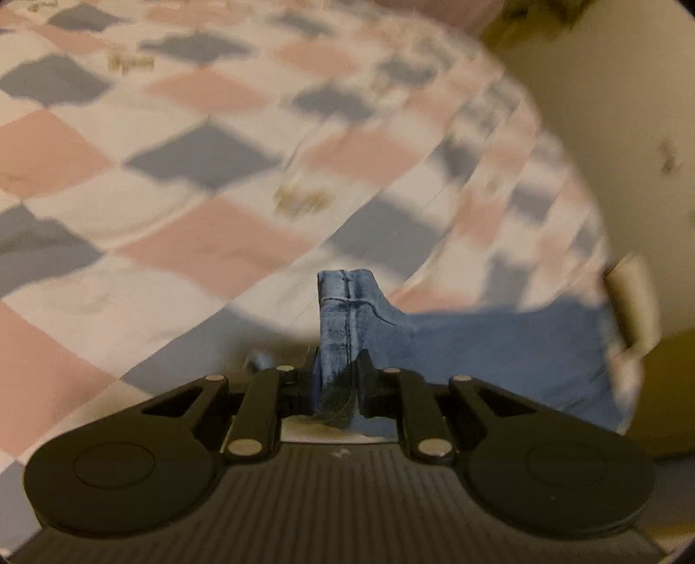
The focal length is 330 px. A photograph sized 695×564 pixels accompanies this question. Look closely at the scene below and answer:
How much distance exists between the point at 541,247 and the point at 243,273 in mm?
645

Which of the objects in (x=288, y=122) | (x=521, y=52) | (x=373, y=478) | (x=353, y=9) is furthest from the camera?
(x=521, y=52)

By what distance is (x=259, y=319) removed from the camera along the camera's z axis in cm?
32.1

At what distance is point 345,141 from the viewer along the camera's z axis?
1.541 ft

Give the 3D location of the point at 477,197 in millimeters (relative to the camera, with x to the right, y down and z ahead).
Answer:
(260, -151, 576)

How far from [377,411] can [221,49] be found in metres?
0.590

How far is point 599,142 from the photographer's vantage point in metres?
1.320

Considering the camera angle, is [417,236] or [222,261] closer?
[222,261]

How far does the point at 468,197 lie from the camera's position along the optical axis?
1.837 feet

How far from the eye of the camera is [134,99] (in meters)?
0.322

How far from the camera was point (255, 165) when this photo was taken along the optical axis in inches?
15.14

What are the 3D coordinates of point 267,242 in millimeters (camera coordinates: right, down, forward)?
(-86, -37, 357)

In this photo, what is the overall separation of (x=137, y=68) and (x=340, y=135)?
0.349 metres

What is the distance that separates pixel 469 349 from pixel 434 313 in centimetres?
8.1

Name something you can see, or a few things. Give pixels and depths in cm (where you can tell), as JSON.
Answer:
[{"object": "cream wall", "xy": [608, 108]}, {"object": "blue denim garment", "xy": [499, 347], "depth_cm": 45.9}]

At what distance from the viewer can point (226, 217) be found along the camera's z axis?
34.1 centimetres

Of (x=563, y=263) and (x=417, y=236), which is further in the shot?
(x=563, y=263)

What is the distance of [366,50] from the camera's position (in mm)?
606
